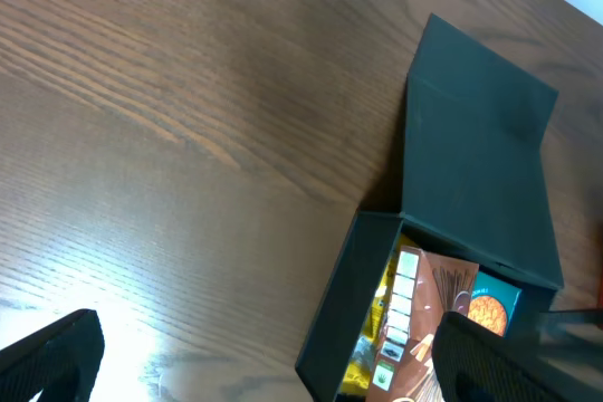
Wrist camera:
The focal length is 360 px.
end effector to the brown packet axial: 18.9 cm
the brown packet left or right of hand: right
